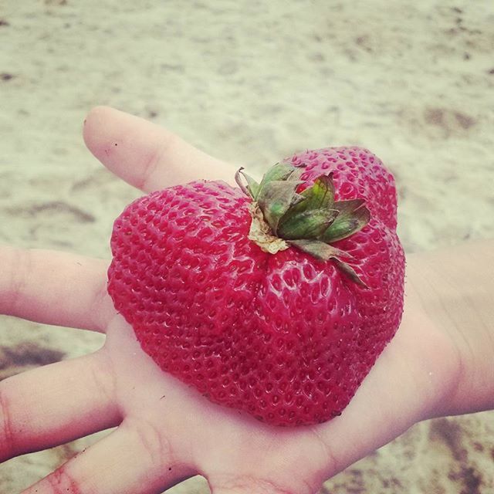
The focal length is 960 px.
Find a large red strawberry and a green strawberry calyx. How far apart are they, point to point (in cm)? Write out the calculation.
Large red strawberry: at (268, 282), depth ≈ 21.0 cm
Green strawberry calyx: at (302, 215), depth ≈ 20.6 cm
Gap across the image ≈ 1.6 cm
Depth gap = 21.0 − 20.6 = 0.4 cm
Total distance = √(gap across the image² + depth gap²) = √(1.6² + 0.4²) = 1.6 cm
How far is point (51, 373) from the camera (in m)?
0.239
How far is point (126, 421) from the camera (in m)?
0.232
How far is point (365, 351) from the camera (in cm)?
22.5
